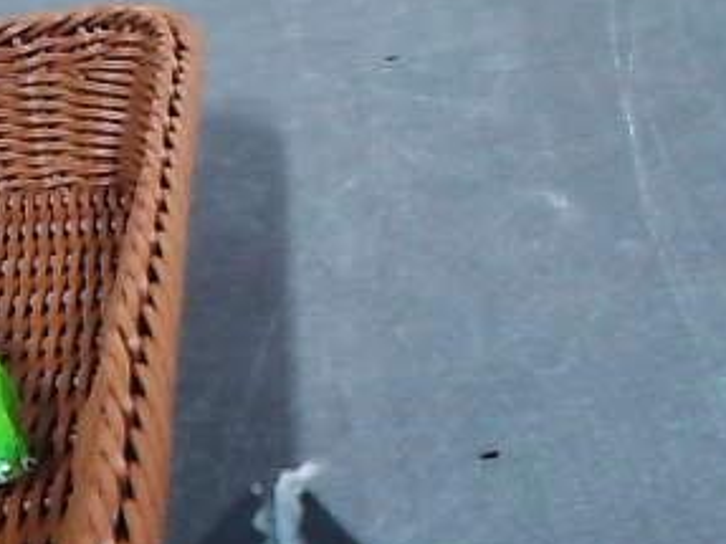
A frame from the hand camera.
> From where this photo was taken, how far away is the surface at (178, 309)?
A) 514mm B) 995mm C) 265mm
C
> From where this photo was taken, how far away is the surface at (236, 160)?
A) 887mm B) 428mm
B
> From where this photo was taken, how far away is the surface at (373, 79)?
A) 472mm B) 263mm
A
> From where this photo was taken, how far away is the surface at (155, 259)?
A) 158mm B) 481mm C) 276mm
C
> From where this photo was taken, how far away is the surface at (615, 342)?
A) 1463mm B) 3102mm C) 325mm D) 690mm
C
> From where this photo was taken, how far away is the surface at (213, 97)?
A) 473mm B) 283mm
A
> What's the 3D distance the surface at (373, 79) to the surface at (213, 97)?
A) 67mm B) 106mm
A
> The surface at (155, 259) and the surface at (615, 342): distance?
A) 208mm B) 133mm C) 85mm
B
